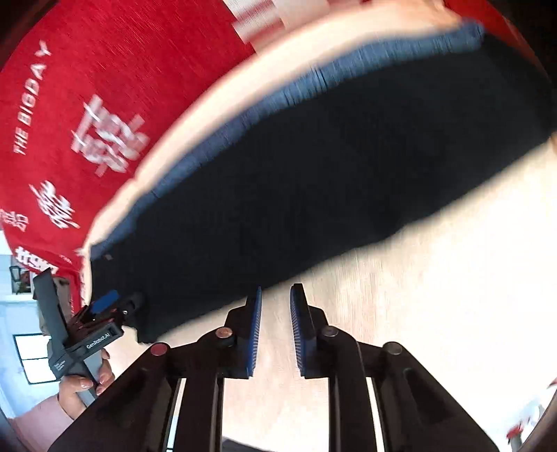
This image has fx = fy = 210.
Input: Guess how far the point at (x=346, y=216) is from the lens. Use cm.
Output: 15.3cm.
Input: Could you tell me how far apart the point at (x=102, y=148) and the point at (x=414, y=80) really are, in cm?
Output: approx 47.4cm
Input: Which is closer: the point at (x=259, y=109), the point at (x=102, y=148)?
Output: That would be the point at (x=259, y=109).
